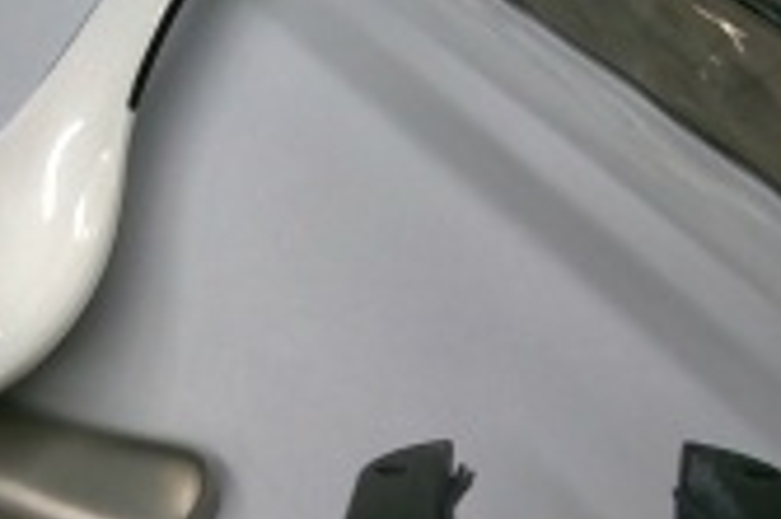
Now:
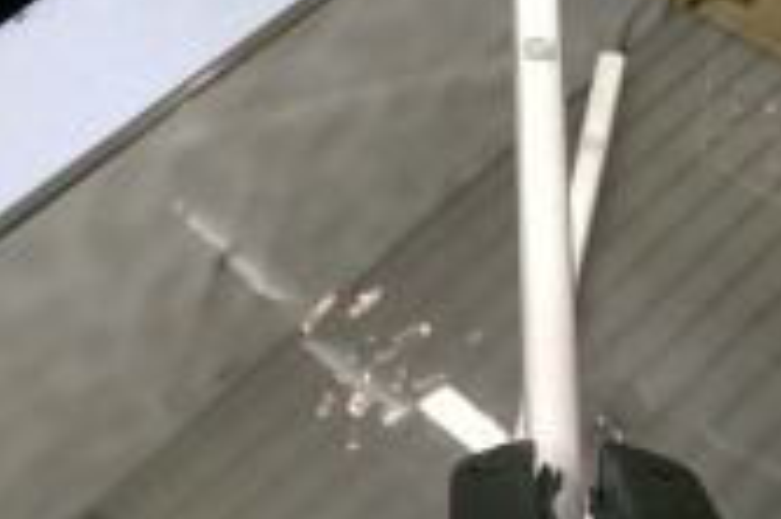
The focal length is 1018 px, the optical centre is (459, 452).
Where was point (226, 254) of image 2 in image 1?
out of view
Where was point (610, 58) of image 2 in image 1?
out of view
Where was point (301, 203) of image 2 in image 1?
out of view
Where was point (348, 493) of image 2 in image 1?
out of view
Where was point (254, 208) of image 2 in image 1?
out of view
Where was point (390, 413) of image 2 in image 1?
out of view
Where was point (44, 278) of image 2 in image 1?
out of view
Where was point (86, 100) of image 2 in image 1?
out of view
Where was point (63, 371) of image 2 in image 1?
out of view
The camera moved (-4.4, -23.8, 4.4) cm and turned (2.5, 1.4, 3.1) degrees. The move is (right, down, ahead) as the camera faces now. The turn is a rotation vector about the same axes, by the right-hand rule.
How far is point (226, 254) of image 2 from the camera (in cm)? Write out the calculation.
Match in image 1: out of view, so can't triangulate
Depth ≈ 21.3 cm
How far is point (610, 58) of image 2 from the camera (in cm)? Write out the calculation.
Match in image 1: out of view, so can't triangulate
Depth ≈ 26.3 cm
